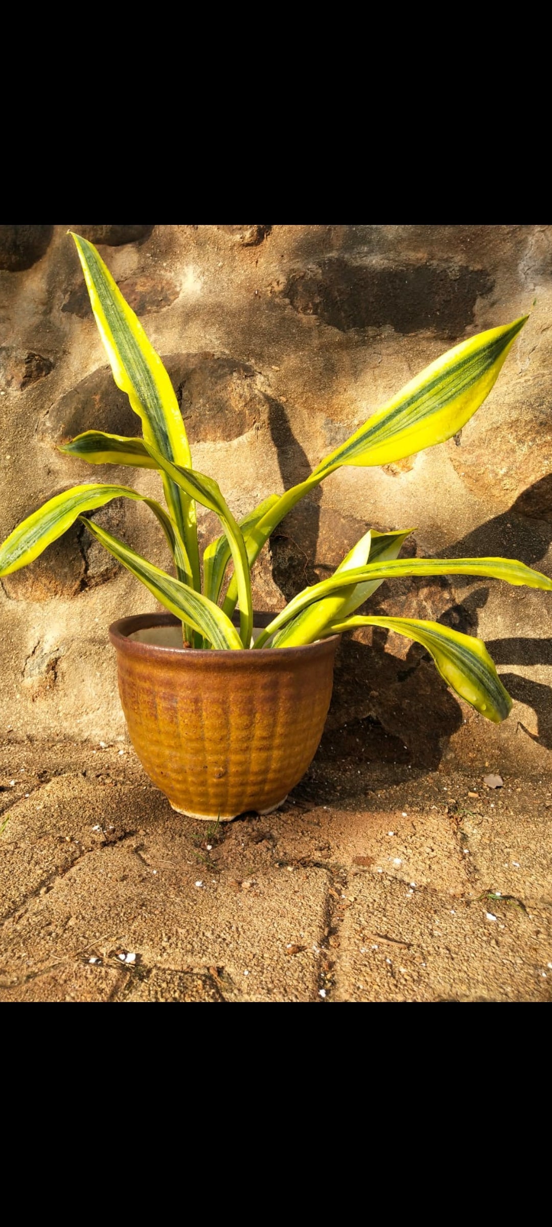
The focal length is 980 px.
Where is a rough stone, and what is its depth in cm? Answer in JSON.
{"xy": [389, 293], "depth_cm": 106.7}
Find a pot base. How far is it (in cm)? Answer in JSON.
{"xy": [225, 815], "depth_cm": 89.1}
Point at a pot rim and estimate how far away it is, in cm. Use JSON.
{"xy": [206, 654], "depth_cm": 80.8}
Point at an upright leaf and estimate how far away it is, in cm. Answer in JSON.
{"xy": [141, 384], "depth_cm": 90.5}
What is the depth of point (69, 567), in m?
1.090
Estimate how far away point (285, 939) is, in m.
0.730
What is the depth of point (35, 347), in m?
1.147
